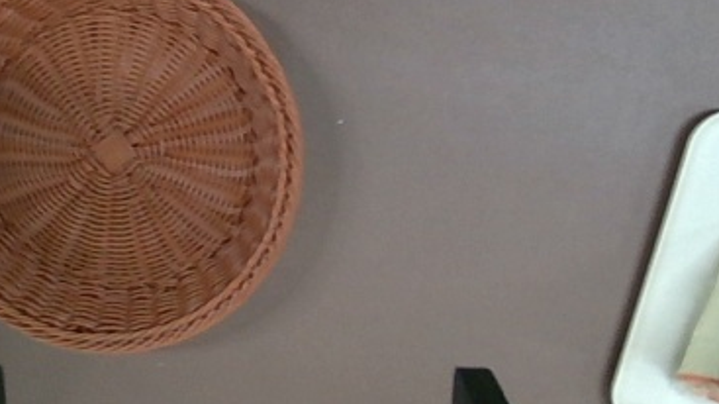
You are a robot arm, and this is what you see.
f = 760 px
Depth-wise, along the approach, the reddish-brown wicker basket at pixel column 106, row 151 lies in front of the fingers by 427 mm.
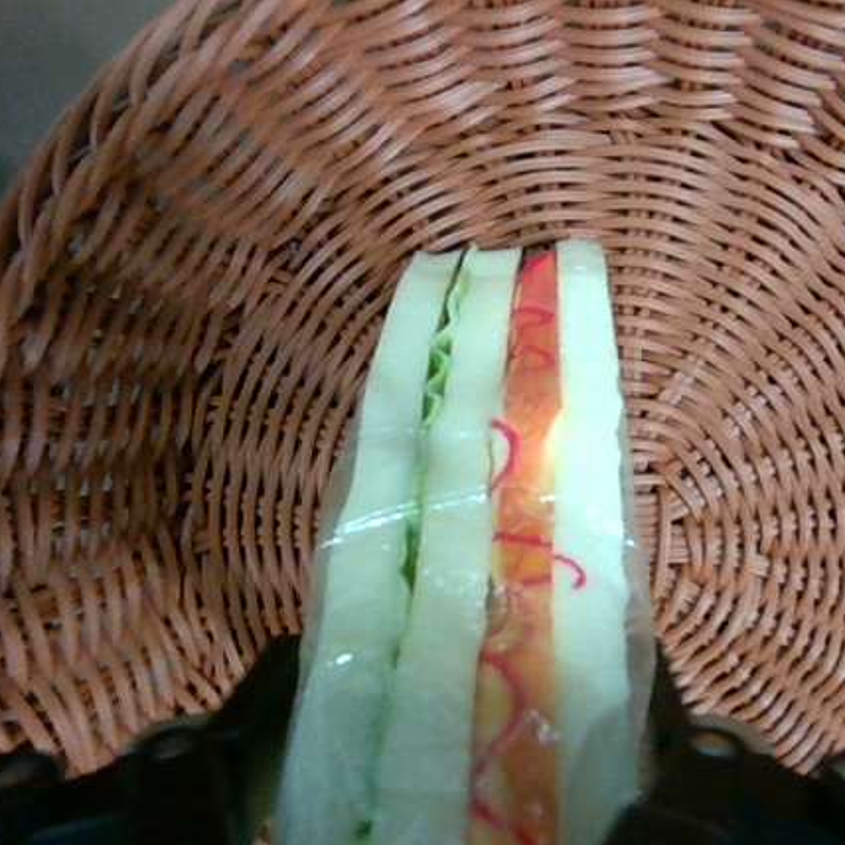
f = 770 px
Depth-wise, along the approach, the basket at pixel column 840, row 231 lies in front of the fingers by 50 mm.
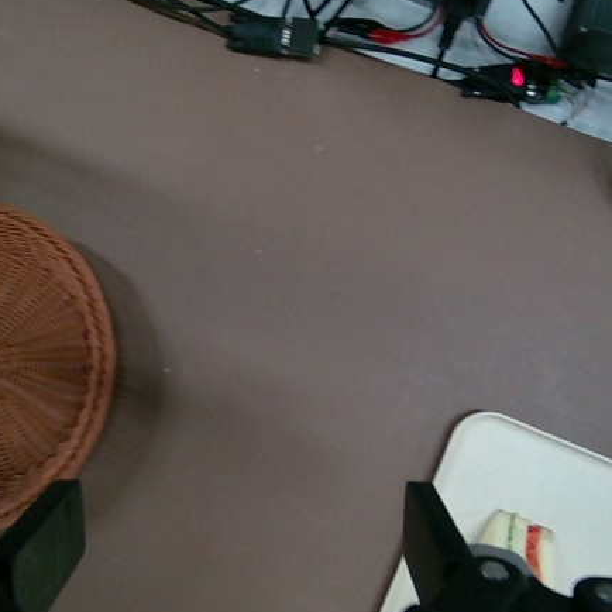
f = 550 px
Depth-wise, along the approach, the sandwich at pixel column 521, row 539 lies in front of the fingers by 268 mm.
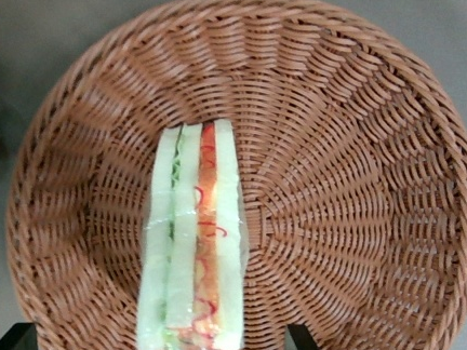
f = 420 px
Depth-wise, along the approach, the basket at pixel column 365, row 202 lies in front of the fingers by 135 mm.
